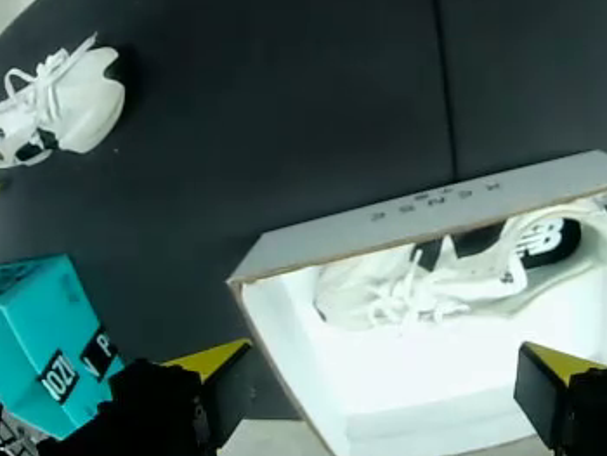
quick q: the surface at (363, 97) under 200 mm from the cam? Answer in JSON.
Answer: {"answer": false}
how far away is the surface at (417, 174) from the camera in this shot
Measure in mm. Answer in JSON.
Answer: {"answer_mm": 339}
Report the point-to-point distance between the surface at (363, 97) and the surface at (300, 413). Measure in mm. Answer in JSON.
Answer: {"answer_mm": 327}
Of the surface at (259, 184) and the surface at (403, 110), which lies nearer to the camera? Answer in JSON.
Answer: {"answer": "surface at (403, 110)"}
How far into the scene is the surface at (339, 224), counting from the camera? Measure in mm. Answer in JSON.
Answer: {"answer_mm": 344}
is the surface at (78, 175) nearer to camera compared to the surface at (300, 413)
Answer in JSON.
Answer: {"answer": false}
